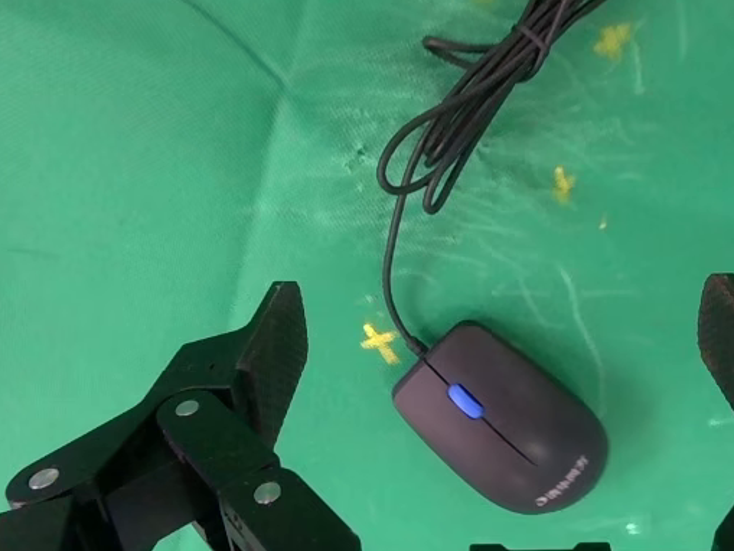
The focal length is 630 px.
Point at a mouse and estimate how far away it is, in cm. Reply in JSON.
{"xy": [509, 429], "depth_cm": 27.6}
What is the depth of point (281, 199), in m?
0.244
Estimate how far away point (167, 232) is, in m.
0.240
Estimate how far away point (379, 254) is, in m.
0.260
